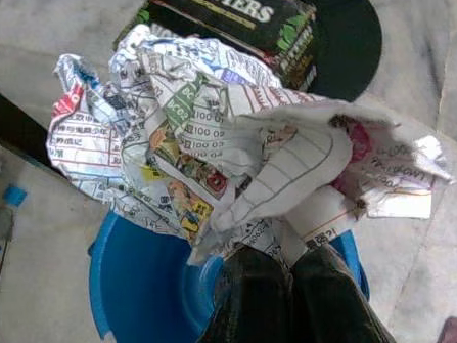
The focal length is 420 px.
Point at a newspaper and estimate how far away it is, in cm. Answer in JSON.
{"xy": [221, 159], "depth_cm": 8.8}
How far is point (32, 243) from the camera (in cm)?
69.1
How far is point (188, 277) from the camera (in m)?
0.626
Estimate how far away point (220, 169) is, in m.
0.089
